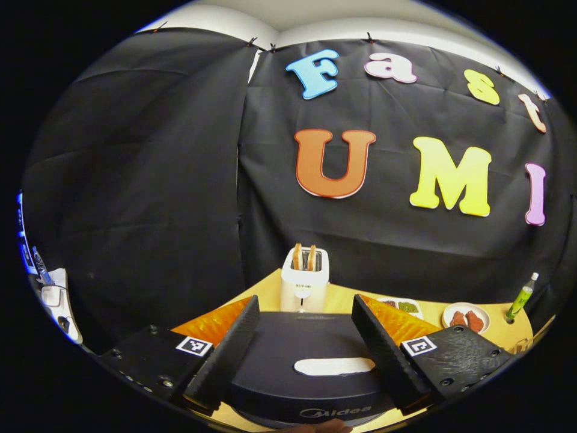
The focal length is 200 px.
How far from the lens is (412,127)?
1.678 feet

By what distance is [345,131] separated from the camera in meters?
0.61

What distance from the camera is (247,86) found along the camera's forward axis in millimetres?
695

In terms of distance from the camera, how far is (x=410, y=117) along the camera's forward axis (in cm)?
50.9

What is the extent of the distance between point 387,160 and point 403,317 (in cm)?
60.9

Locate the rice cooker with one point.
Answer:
(304, 373)

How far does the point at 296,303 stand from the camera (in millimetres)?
413

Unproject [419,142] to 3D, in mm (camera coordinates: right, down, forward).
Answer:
(437, -294, 497)

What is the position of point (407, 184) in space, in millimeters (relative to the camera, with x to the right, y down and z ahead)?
(389, -123, 539)

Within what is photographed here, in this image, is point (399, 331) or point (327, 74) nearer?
point (399, 331)

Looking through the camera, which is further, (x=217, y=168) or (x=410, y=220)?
(x=217, y=168)

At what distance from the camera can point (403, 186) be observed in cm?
54.5

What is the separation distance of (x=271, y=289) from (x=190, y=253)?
1.242ft

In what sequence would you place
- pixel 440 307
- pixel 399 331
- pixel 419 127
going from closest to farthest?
1. pixel 399 331
2. pixel 440 307
3. pixel 419 127

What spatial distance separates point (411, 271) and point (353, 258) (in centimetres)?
22.6

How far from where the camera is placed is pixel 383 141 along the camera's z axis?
1.828 ft

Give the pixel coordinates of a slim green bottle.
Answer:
(520, 296)

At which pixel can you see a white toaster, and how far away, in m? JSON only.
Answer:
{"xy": [304, 282], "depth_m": 0.399}

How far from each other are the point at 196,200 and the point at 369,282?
73.4 cm

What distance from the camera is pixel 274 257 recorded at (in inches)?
31.29
